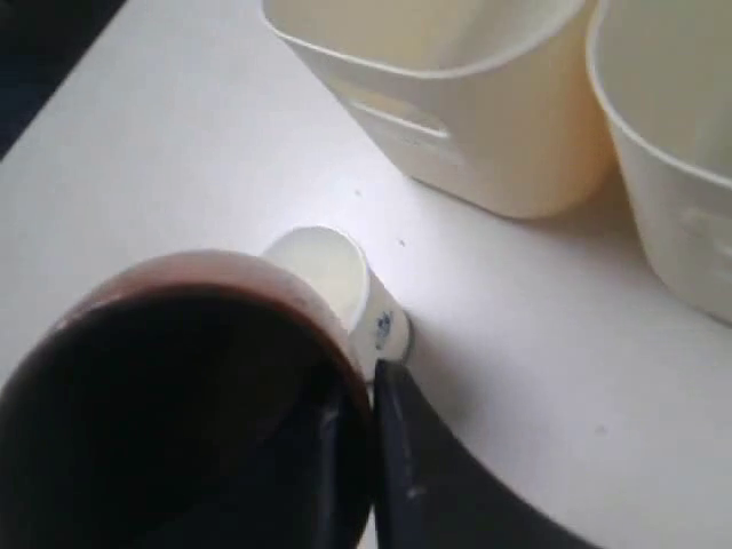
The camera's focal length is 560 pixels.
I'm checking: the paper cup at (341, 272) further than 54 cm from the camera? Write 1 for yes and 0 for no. 0
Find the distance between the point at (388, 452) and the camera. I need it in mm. 83 mm
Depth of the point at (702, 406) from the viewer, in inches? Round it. 10 in
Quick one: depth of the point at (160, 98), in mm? 571 mm
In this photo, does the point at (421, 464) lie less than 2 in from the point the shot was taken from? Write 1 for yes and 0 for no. 0
